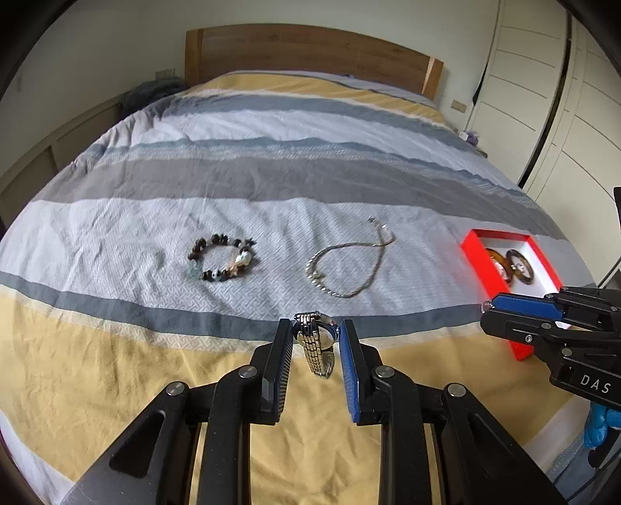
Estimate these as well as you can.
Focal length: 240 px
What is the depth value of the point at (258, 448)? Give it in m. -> 0.132 metres
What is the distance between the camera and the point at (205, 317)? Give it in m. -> 0.192 metres
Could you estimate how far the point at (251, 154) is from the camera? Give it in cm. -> 41.8 centimetres
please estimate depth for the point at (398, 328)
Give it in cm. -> 21.4 centimetres
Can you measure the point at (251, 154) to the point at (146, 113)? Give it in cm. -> 64.5 centimetres
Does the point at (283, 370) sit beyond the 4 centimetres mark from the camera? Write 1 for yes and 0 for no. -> 1
